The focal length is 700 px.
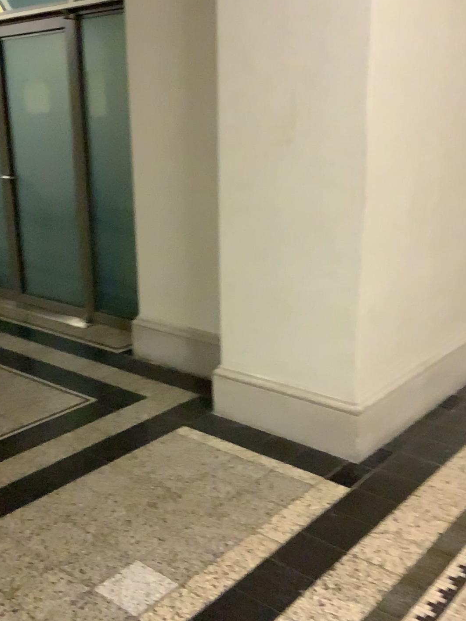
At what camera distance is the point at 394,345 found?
3.20 meters

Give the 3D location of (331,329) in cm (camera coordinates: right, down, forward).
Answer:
(43, 8, 310)

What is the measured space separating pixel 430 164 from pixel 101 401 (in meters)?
2.03

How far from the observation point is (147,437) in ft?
10.9

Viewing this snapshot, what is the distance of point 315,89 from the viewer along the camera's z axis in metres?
2.88

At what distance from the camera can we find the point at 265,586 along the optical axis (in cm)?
229

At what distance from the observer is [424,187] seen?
317 centimetres

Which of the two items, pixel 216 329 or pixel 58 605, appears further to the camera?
pixel 216 329

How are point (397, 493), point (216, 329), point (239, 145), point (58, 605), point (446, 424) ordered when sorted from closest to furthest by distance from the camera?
point (58, 605) < point (397, 493) < point (239, 145) < point (446, 424) < point (216, 329)

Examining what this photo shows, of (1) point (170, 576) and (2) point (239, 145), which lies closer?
(1) point (170, 576)

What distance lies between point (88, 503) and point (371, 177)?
170 cm

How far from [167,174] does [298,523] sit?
2149mm

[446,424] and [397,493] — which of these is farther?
[446,424]

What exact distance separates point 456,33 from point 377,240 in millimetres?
1075

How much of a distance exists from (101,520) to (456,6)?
265cm

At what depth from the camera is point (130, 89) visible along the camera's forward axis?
4102mm

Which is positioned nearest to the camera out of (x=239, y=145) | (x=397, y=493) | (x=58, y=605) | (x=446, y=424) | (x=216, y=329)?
(x=58, y=605)

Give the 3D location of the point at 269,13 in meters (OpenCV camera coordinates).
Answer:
(0.15, -1.24, 2.94)

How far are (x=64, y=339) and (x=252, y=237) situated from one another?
197 cm

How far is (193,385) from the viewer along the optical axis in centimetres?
397

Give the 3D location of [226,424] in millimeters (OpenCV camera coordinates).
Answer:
(-33, 562, 3472)

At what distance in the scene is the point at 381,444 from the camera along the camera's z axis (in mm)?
3215

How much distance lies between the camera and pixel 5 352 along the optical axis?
4.50 meters
